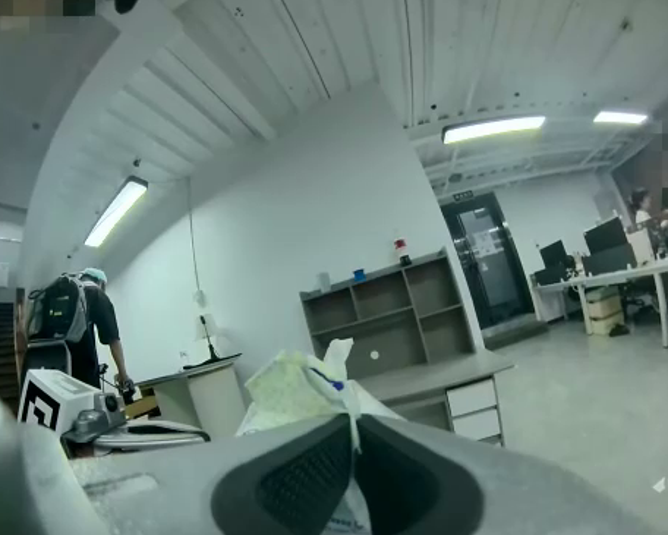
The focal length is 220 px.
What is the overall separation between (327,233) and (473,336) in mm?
1119

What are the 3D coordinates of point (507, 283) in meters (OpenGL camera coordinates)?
(3.056, -0.195, -3.232)

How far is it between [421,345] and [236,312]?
1.333 meters

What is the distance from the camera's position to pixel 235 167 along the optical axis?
1881 millimetres

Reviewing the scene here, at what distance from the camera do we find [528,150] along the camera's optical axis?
2424 millimetres

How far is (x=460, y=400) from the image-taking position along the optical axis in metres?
0.712

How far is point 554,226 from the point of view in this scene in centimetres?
299.1

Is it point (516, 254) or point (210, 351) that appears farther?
point (516, 254)

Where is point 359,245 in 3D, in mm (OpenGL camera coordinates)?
(160, 141, -1394)

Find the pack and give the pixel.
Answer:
[284,387]

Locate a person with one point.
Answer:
(106, 314)

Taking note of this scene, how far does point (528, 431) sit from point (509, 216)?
3744 millimetres

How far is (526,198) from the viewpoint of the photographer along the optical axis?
10.735ft

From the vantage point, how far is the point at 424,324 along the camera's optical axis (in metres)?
1.189

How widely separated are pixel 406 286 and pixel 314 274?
60.5 cm

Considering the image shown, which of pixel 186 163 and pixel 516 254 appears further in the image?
pixel 516 254

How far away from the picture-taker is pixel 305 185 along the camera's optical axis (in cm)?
160.2

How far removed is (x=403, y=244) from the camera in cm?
122.0

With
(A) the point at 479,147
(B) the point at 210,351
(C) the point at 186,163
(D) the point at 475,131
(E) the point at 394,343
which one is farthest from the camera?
(A) the point at 479,147
